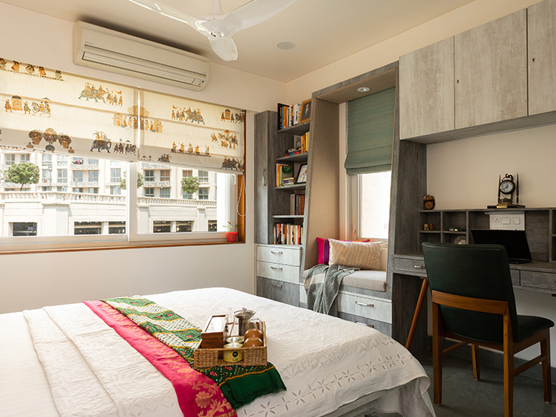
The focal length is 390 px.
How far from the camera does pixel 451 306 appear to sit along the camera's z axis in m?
2.19

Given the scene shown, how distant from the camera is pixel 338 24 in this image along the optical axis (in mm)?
3392

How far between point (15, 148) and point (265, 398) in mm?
2959

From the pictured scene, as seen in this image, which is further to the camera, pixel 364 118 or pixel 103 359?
pixel 364 118

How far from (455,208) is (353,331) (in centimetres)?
178

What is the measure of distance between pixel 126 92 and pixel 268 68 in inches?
61.2

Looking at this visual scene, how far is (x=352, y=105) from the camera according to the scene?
3.97 meters

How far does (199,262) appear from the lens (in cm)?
408

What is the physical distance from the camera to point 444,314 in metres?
2.29

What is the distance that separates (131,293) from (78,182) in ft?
3.64

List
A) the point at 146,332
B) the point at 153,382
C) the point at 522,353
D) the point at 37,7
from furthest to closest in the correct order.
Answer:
the point at 37,7, the point at 522,353, the point at 146,332, the point at 153,382

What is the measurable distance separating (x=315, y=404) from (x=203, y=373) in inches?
17.2

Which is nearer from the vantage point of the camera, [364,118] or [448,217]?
[448,217]

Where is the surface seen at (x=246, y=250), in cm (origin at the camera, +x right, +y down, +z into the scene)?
(-35, 47, 445)

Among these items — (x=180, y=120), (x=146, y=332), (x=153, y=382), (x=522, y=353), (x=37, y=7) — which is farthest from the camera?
(x=180, y=120)

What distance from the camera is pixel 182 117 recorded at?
4057 mm

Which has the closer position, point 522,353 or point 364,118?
point 522,353

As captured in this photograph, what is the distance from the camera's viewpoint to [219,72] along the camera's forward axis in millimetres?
4281

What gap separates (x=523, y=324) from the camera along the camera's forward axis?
6.84 feet

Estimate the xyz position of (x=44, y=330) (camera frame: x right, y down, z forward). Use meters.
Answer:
(-1.10, 0.58, 1.91)

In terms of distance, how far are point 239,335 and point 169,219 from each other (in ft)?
8.78

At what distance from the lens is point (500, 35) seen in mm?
2481

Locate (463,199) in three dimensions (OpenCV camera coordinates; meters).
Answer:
(1.50, -0.07, 3.07)
